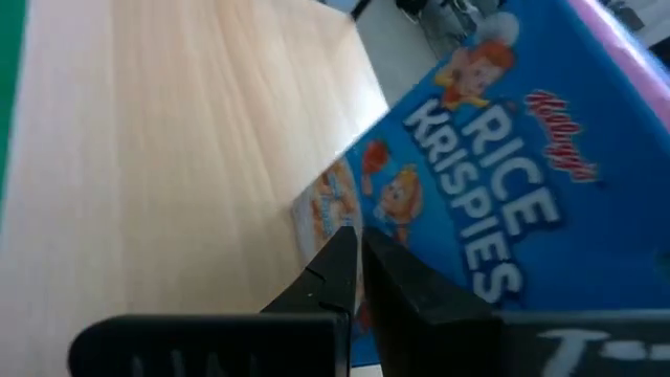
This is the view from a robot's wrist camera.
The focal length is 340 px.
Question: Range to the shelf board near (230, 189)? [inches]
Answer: 5.7

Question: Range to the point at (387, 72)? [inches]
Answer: 90.2

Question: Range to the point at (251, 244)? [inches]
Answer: 5.4

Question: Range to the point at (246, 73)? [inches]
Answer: 7.2

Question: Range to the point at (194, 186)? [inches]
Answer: 5.3

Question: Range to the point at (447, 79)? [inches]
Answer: 3.7

